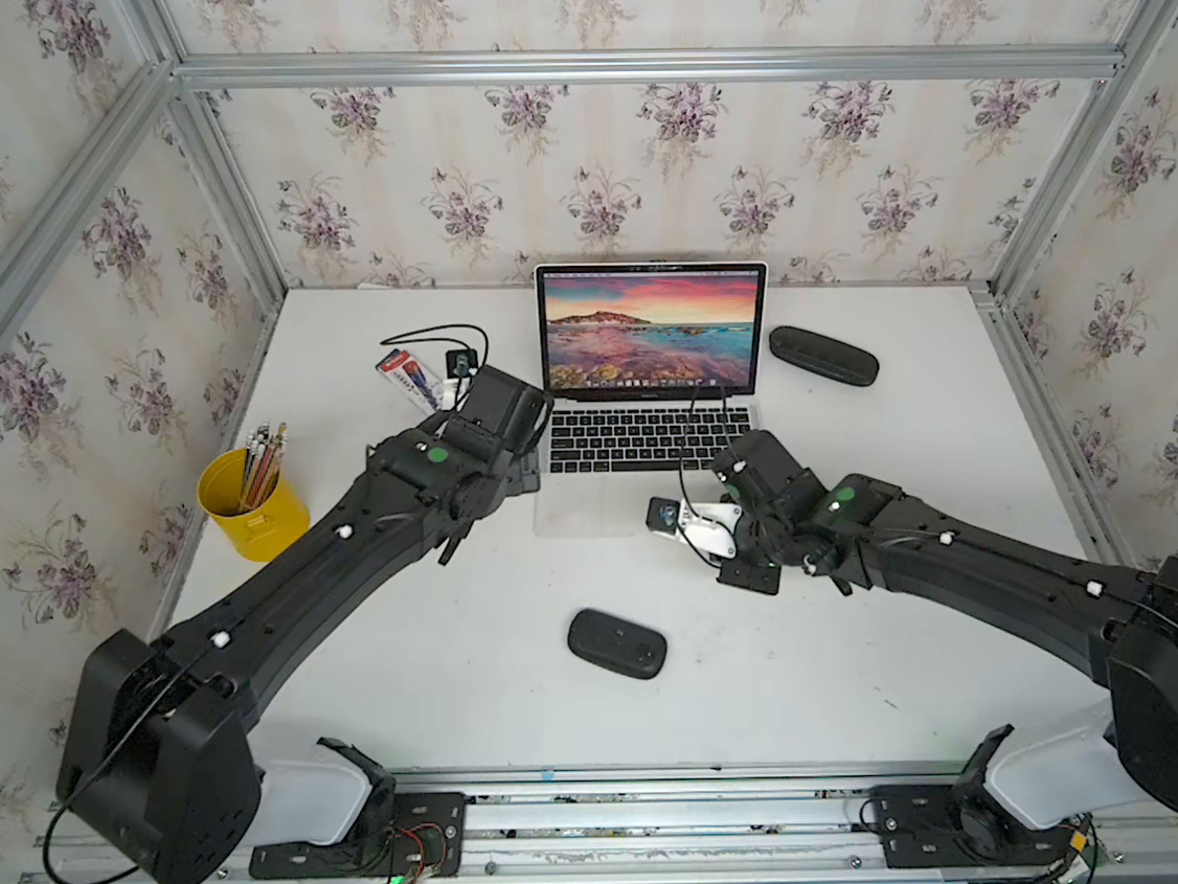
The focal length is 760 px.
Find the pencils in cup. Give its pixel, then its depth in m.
(268, 443), 0.837 m
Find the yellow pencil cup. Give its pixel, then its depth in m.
(218, 482), 0.894 m
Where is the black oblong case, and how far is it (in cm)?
(836, 359), 110.3 cm
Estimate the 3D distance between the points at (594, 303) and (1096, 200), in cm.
71.8
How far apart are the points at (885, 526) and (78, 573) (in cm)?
82.3
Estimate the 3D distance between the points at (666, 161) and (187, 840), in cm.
94.3
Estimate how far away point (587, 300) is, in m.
1.006
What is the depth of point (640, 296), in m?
1.007
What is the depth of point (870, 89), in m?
1.036
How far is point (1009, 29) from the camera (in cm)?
96.4
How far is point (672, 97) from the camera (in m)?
1.038
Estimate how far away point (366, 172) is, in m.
1.116
